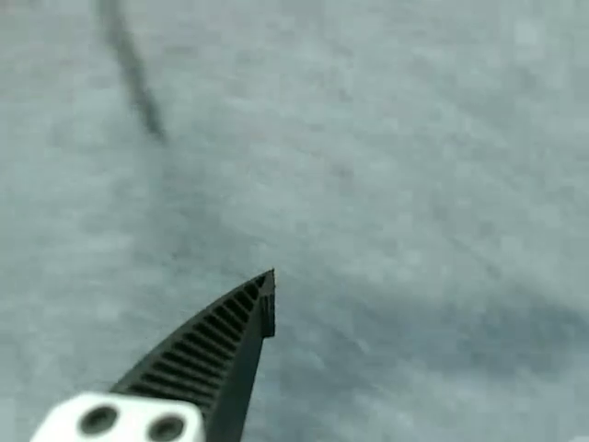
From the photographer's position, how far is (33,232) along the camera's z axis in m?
0.20

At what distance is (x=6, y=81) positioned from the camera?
227mm

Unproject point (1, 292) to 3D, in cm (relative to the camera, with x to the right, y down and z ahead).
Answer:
(-14.2, 3.5, 20.2)

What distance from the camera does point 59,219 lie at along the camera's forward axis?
0.648ft

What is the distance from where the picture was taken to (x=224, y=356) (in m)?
0.10

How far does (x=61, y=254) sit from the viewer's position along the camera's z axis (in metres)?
0.19

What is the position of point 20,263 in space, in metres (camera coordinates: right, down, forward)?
(-0.132, 0.021, 0.201)

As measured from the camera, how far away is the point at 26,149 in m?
0.21

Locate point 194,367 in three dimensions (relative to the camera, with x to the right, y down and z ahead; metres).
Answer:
(-0.022, 0.032, 0.091)

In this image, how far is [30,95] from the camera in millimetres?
218

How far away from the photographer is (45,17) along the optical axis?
0.735 feet

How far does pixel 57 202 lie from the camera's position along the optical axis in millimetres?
200
